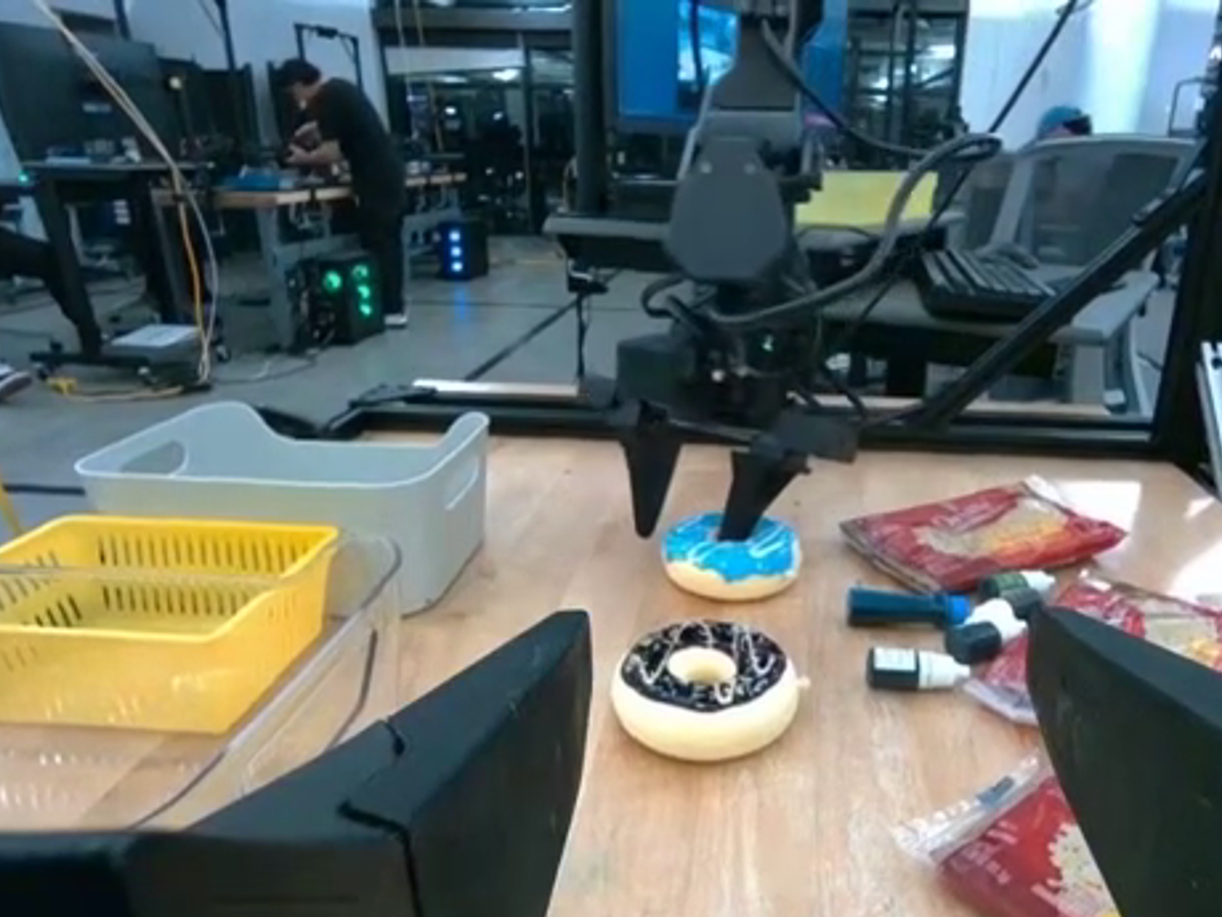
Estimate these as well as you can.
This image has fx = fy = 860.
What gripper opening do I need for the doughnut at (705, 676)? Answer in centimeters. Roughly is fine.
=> 8 cm.
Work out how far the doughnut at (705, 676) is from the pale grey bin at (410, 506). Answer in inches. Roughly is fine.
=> 7 in.
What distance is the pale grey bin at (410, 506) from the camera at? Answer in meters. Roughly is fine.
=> 0.46 m.
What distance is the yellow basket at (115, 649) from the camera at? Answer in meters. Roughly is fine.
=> 0.36 m.
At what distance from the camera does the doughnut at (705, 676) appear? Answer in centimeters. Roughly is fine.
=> 40 cm.
